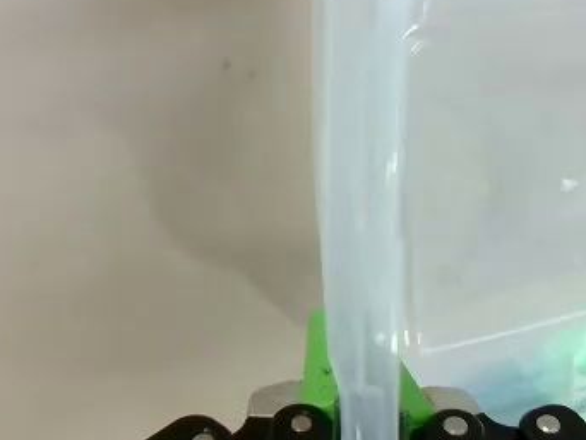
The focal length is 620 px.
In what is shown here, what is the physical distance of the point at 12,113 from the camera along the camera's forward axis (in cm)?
17.3

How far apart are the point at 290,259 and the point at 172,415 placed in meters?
0.079

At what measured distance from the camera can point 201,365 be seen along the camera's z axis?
9.01 inches

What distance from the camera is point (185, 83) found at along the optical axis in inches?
7.32

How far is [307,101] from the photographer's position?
0.658 ft

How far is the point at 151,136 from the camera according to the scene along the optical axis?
190 millimetres

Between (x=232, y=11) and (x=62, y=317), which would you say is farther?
(x=62, y=317)

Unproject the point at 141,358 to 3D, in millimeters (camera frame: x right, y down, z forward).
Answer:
(-56, 51, 220)

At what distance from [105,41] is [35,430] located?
0.488 ft

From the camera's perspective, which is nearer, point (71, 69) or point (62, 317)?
point (71, 69)

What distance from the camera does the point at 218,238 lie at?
210 mm

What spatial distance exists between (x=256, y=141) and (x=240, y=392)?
0.336 ft

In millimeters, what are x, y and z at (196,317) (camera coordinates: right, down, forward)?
(-35, 35, 220)

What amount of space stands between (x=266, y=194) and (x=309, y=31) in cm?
5.6

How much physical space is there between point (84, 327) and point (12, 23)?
0.106 meters

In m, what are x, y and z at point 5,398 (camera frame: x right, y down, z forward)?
(-0.107, 0.067, 0.209)

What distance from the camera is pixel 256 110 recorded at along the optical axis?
19.7 centimetres

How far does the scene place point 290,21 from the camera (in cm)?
18.8

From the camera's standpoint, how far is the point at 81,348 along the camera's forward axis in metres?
0.211

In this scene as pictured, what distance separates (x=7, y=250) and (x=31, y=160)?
32 millimetres
